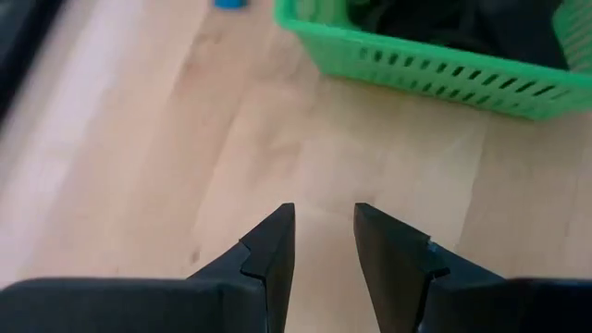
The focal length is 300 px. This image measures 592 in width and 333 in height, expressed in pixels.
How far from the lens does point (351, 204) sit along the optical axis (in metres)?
0.162

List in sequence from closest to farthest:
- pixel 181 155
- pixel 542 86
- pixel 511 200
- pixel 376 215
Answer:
pixel 376 215, pixel 542 86, pixel 511 200, pixel 181 155

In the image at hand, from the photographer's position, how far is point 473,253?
0.489 feet

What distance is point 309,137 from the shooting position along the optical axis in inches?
6.78

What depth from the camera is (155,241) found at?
0.565ft

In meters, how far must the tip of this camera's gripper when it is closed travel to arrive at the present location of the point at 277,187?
0.064

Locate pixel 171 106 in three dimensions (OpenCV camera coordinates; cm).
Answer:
(-8.0, -3.9, 18.8)

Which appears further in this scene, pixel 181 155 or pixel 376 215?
pixel 181 155

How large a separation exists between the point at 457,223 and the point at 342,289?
68 millimetres

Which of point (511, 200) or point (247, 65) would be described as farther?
point (247, 65)

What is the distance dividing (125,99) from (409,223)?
7.45 inches

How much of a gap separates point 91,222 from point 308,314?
0.459ft

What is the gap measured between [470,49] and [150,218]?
0.193 m

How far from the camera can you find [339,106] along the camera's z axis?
6.83 inches

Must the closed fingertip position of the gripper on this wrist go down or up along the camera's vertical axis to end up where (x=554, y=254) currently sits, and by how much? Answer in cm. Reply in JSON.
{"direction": "down", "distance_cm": 2.2}

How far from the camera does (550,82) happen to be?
11.6 cm

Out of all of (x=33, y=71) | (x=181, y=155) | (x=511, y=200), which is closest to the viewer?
(x=511, y=200)

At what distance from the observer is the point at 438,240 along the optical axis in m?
0.153

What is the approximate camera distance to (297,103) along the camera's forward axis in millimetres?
177

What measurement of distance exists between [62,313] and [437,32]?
0.167 m

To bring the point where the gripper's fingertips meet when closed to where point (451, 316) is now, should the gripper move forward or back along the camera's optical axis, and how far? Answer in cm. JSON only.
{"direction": "back", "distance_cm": 5.7}

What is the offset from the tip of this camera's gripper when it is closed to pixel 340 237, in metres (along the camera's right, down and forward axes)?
(0.012, 0.017, 0.050)

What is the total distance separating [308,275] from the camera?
0.517ft

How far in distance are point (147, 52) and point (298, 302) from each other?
18.4cm

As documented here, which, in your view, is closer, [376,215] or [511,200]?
[376,215]

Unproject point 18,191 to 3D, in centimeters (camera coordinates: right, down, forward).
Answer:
(-17.9, 1.4, 19.0)

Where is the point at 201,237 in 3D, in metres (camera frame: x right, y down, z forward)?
(-0.055, 0.038, 0.169)
